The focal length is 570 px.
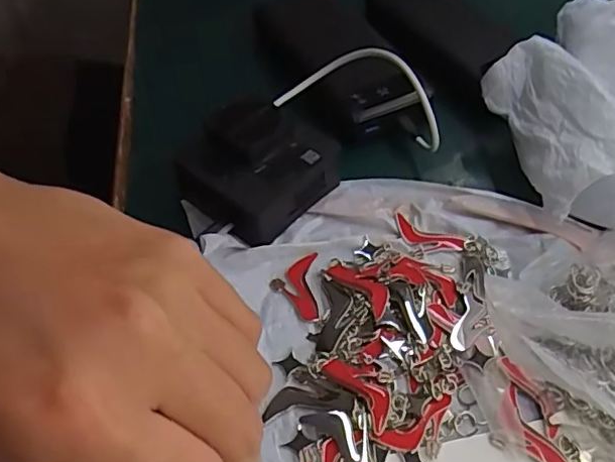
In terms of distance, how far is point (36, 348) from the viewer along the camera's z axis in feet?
0.428

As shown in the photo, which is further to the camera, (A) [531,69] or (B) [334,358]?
(A) [531,69]

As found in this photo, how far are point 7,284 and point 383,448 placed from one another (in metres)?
0.182

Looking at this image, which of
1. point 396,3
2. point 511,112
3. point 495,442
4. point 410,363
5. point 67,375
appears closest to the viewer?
point 67,375

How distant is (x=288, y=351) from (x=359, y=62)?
0.194 metres

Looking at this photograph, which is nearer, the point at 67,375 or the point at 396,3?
the point at 67,375

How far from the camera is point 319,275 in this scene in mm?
331

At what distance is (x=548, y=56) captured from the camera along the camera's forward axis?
35.7 cm

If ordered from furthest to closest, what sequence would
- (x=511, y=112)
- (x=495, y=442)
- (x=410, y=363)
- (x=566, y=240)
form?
(x=511, y=112), (x=566, y=240), (x=410, y=363), (x=495, y=442)

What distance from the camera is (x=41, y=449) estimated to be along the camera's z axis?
124 mm

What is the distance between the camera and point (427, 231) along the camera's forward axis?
1.137ft

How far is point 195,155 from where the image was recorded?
0.350 metres

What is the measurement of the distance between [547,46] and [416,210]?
133mm

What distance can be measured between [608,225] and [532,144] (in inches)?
2.67

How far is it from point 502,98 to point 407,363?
0.643 feet

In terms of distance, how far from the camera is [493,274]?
1.066 feet

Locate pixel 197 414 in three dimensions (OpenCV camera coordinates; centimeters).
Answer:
(-2.8, 4.7, 14.7)

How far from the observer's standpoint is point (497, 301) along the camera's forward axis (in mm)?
310

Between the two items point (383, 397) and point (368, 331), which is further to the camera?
point (368, 331)

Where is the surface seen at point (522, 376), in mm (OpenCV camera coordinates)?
(112, 76, 280)

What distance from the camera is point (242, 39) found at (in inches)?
34.93

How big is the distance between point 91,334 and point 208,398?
0.115 feet

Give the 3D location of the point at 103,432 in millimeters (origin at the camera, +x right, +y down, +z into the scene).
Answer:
(-44, 44, 127)
